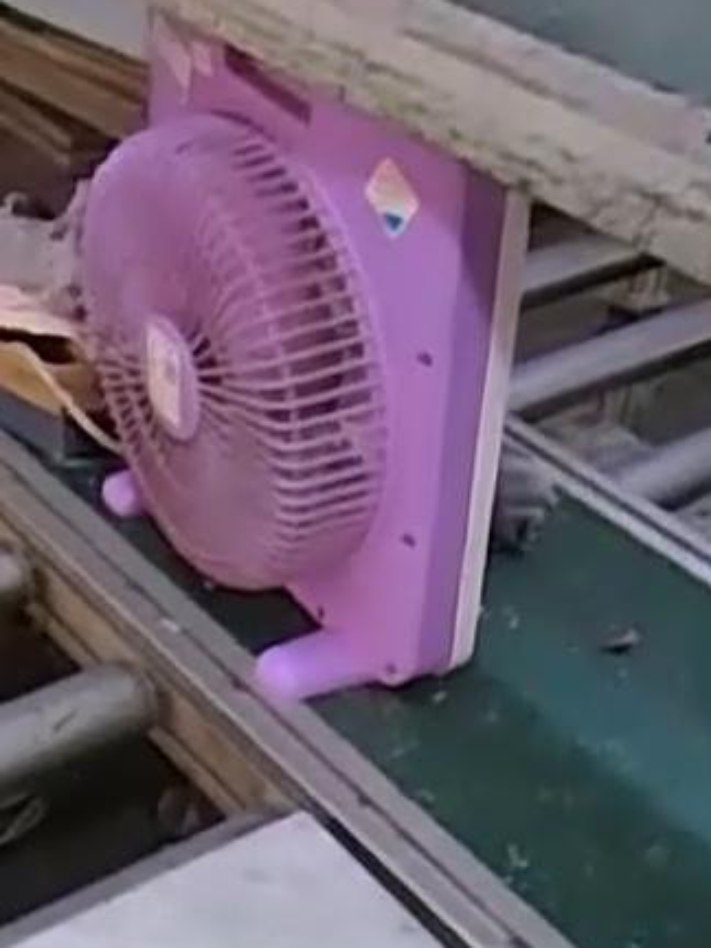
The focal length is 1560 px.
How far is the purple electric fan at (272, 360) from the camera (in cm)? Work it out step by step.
Endpoints: (280, 80), (280, 701)
True size ≈ 35.8 cm
Size in the image = 701 − 80 = 621 px
Distance = focal length × true size ÷ size in the image = 1560 × 35.8 ÷ 621 = 89.9 cm
